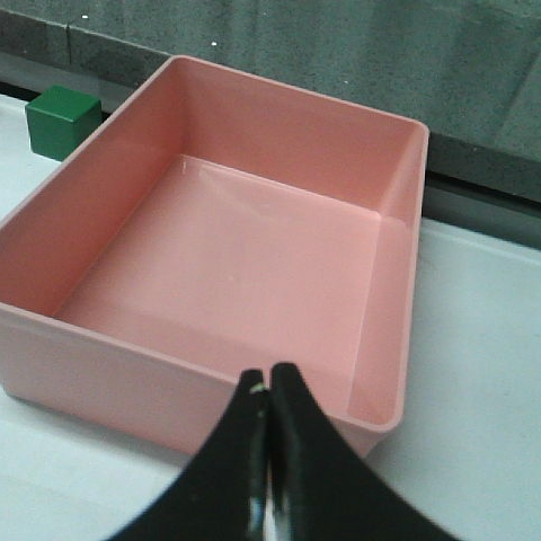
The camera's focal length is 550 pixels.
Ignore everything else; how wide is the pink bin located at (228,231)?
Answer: 0.237 metres
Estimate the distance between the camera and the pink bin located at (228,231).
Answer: 0.492 metres
